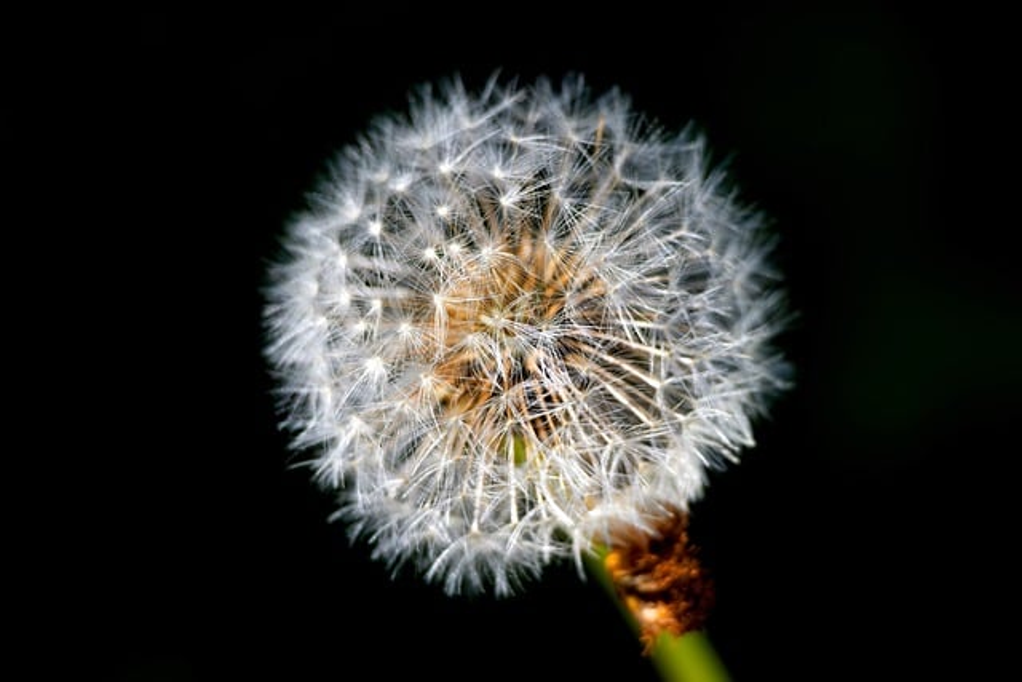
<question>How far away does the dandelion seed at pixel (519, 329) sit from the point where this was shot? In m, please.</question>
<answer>0.095m.</answer>
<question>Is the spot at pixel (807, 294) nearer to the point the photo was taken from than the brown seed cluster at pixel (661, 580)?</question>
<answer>No.</answer>
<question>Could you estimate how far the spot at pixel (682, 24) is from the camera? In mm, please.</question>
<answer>127mm.</answer>
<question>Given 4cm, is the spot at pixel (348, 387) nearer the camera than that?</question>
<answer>No.</answer>
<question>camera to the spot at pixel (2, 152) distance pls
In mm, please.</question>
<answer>121mm.</answer>
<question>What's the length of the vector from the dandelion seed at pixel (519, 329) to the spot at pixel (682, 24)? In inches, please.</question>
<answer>2.0in.</answer>
